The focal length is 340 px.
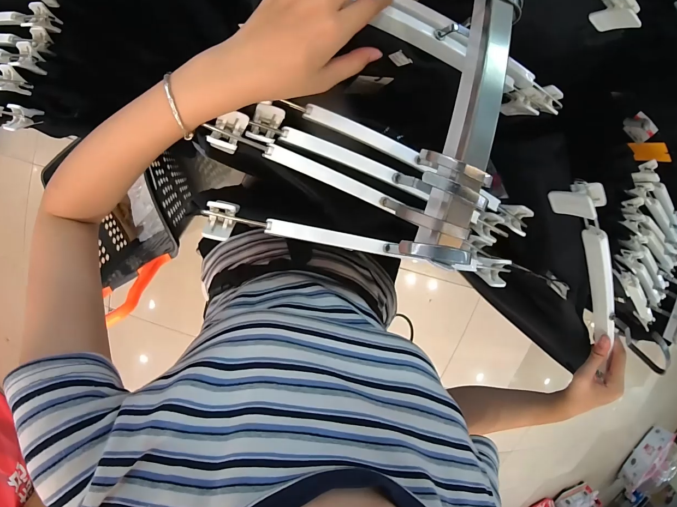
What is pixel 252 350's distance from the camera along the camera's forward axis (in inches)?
8.71

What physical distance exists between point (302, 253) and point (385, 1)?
0.31 m

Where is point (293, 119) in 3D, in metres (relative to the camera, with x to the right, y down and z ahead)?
(-0.034, -0.105, 0.248)

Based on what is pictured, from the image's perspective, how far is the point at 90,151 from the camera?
19.6 cm

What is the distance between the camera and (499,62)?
0.16 m

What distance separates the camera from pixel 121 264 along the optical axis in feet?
3.29

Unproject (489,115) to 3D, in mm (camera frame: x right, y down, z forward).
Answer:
(90, -77, 169)

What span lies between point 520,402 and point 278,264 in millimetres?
376

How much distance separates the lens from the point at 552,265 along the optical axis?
33.7 centimetres

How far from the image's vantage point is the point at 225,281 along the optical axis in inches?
16.89

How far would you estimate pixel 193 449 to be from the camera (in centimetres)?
15.3

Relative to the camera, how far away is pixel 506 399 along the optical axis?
0.38 metres

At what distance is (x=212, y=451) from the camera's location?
0.16m

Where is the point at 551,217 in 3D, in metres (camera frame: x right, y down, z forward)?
(0.221, -0.032, 0.293)
